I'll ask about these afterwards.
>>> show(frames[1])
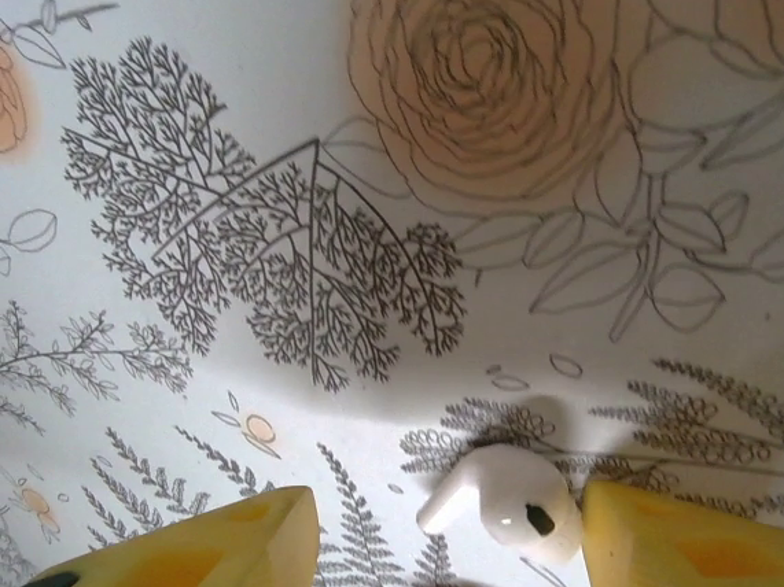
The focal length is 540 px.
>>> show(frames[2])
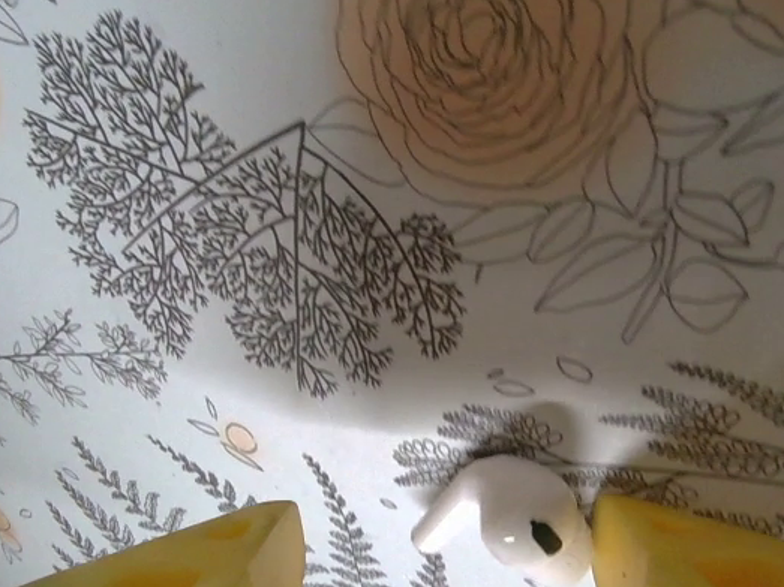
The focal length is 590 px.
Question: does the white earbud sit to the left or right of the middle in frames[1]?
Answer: right

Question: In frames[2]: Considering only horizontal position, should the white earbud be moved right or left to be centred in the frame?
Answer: left

